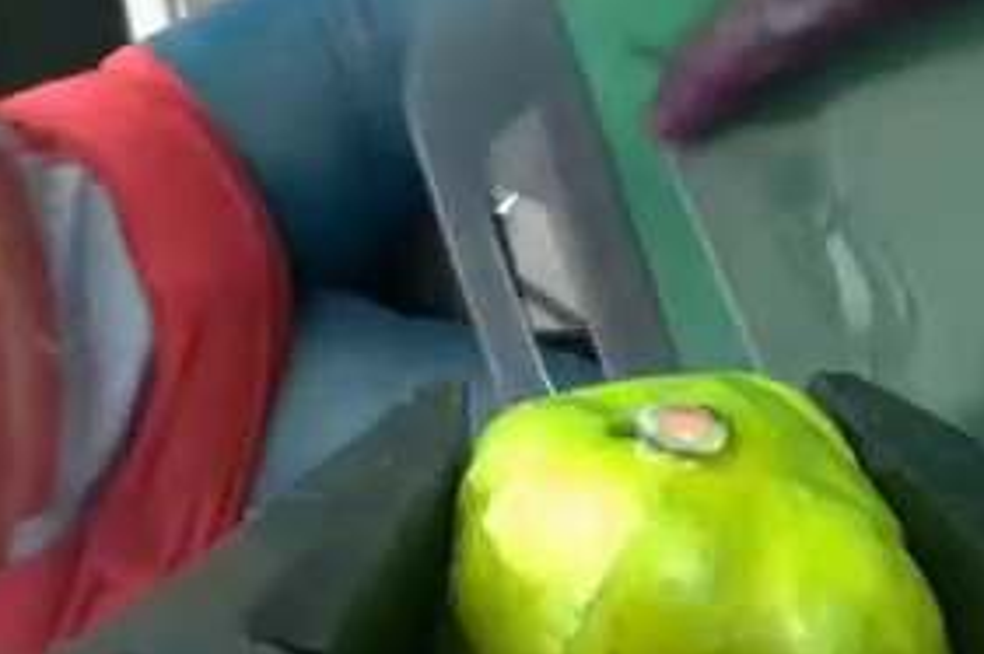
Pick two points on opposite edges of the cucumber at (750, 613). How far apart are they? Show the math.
Actual span ≈ 3.4 cm
Opposite edges: (449, 613), (940, 613)
Apparent span = 940 − 449 = 491 px
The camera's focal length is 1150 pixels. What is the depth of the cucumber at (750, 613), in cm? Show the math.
Distance = focal length × actual span / apparent span = 1150 × 3.4 / 491 = 8.0 cm
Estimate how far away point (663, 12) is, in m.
0.29
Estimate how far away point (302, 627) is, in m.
0.06
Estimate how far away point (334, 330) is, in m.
0.77
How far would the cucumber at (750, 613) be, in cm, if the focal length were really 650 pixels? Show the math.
Distance = focal length × actual span / apparent span = 650 × 3.4 / 491 = 4.5 cm
